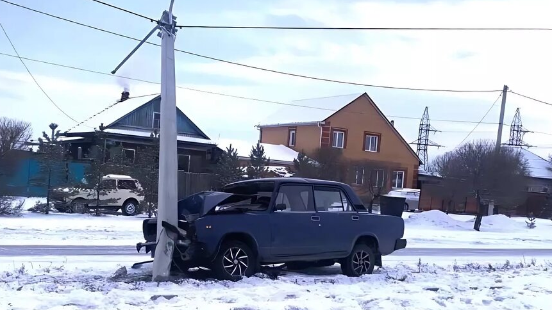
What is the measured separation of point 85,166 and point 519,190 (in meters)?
22.3

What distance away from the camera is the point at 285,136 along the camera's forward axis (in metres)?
53.1

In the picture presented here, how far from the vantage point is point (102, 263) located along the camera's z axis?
1282 cm

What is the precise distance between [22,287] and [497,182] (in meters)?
27.4

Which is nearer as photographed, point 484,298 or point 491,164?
point 484,298

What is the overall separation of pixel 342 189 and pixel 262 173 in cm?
1762

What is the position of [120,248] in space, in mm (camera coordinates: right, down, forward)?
(-3744, 2270, 16472)

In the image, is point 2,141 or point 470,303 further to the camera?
point 2,141

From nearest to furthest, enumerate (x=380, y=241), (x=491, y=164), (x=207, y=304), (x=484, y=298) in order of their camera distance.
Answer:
(x=207, y=304) < (x=484, y=298) < (x=380, y=241) < (x=491, y=164)

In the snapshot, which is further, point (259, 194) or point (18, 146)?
point (18, 146)

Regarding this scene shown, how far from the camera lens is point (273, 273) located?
37.0 ft

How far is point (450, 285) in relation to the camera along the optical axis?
35.8ft

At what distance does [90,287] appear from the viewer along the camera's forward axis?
9202 mm

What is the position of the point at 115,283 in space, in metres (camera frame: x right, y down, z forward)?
(-2.29, 1.84, 9.74)

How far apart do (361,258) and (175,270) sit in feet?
10.9

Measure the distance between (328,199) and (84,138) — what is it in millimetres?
31475

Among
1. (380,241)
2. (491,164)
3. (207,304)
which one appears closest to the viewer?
(207,304)

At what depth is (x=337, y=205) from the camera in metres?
12.0

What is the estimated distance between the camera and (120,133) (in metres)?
40.7

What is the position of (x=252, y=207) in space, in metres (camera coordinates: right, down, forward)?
(-0.38, 0.86, 11.17)

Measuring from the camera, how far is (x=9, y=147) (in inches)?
894

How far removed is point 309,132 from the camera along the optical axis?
163 feet

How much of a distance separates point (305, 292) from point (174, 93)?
357 centimetres
